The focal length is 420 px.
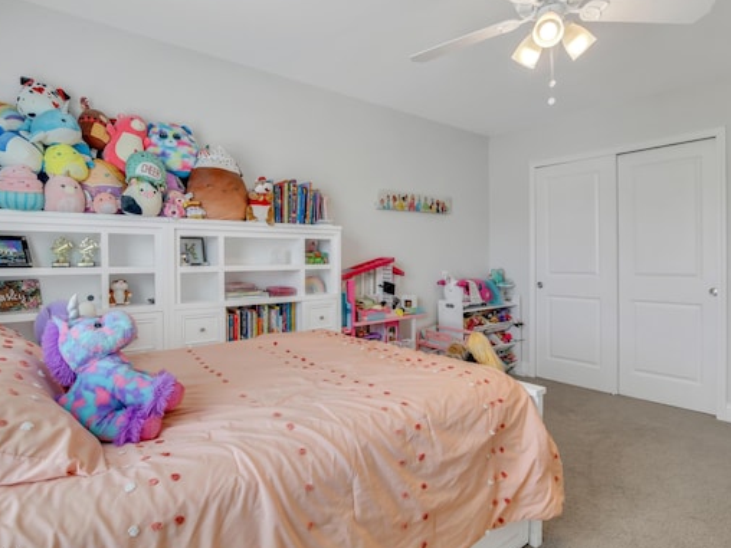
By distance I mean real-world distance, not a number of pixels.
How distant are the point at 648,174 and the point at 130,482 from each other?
398 cm

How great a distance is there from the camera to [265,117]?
117 inches

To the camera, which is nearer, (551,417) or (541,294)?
(551,417)

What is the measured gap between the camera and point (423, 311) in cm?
388

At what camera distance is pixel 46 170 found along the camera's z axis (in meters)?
2.12

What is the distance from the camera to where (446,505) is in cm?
132

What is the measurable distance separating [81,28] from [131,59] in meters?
0.26

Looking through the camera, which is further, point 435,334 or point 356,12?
point 435,334

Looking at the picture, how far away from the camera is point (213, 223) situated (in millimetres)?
2489

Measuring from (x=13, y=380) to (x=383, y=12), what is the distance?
7.15 feet

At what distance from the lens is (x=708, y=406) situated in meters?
3.16

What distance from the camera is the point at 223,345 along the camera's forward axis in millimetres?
2260

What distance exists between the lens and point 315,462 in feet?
3.49

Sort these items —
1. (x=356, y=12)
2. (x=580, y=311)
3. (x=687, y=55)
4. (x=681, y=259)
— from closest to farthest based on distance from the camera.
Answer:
(x=356, y=12)
(x=687, y=55)
(x=681, y=259)
(x=580, y=311)

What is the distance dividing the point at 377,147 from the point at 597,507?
2.87m

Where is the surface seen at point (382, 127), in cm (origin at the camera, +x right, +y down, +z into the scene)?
(14, -124, 359)

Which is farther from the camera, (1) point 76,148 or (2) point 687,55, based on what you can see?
(2) point 687,55

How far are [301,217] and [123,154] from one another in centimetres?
109

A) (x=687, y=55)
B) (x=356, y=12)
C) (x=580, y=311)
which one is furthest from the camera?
(x=580, y=311)

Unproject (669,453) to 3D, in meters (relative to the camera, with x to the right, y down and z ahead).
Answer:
(1.84, 1.09, 2.53)

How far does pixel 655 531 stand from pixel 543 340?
243 cm

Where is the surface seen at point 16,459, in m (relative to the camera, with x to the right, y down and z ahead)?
(-0.69, 0.37, 0.85)

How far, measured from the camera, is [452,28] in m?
2.32
